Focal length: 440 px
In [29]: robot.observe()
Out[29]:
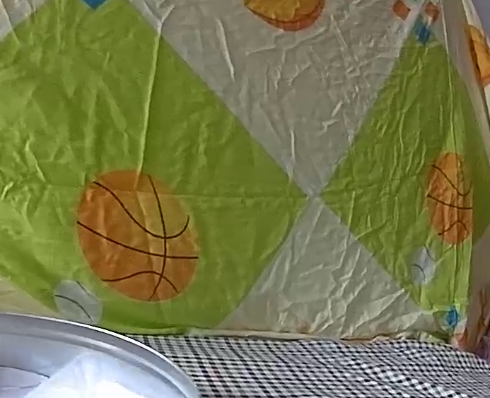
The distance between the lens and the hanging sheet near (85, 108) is 48 centimetres.
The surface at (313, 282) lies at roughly 62 centimetres from the camera.
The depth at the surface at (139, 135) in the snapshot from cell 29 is 51 centimetres.
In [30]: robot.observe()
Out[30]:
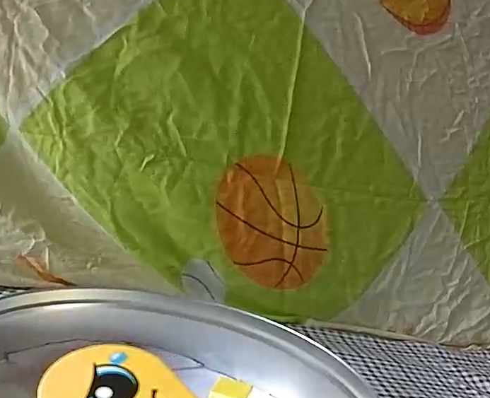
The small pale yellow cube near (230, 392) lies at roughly 27 centimetres from the camera.
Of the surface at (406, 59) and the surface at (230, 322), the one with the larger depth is the surface at (406, 59).
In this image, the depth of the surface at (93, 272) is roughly 50 centimetres.
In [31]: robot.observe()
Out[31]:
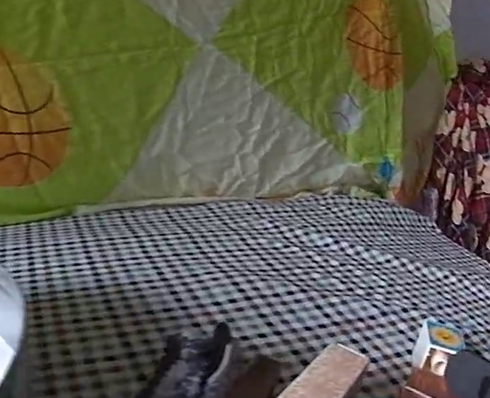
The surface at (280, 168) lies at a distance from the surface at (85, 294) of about 37 centimetres.
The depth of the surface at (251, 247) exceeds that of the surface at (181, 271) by 8 centimetres.
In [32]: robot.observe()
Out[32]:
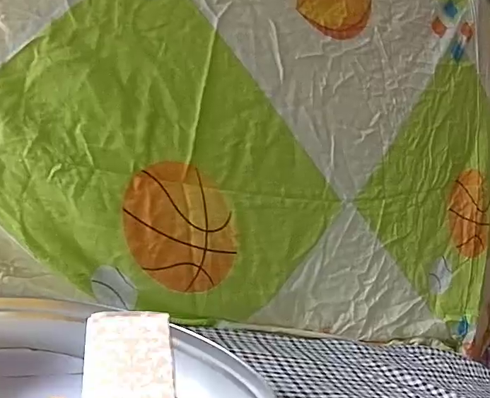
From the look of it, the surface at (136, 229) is 51 centimetres from the camera.
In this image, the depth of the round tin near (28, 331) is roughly 32 centimetres.
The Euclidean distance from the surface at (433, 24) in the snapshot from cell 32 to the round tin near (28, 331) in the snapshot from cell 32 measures 81 centimetres.
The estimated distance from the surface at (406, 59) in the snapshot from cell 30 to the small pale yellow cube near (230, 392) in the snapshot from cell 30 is 51 centimetres.
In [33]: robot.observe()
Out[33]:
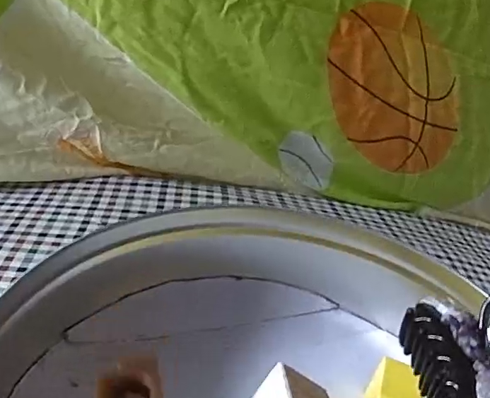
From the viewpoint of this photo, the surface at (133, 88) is 36 centimetres away.
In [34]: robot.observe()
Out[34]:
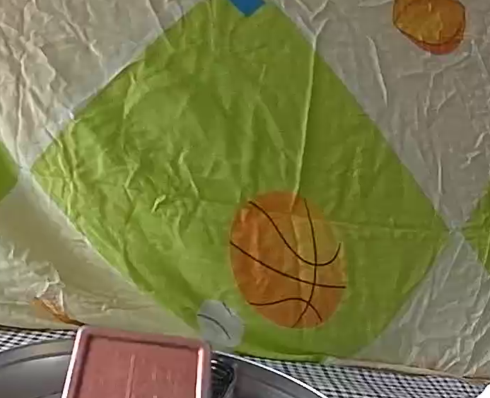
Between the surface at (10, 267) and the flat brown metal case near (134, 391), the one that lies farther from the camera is the surface at (10, 267).
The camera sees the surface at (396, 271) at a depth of 54 centimetres.
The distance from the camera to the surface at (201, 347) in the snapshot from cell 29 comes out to 53 centimetres.
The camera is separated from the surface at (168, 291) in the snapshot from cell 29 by 53 centimetres.
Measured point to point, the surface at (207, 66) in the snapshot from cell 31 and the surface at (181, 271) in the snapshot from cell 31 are 27 centimetres apart.
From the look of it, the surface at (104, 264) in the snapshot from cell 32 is 50 centimetres from the camera.
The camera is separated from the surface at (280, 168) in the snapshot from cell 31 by 62 centimetres.
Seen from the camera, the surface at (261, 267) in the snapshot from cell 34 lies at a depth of 51 centimetres.
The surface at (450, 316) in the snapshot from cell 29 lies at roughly 72 centimetres from the camera.
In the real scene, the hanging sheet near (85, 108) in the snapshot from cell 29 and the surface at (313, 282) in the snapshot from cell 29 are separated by 39 centimetres, point to point.
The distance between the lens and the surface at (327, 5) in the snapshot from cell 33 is 34 centimetres.
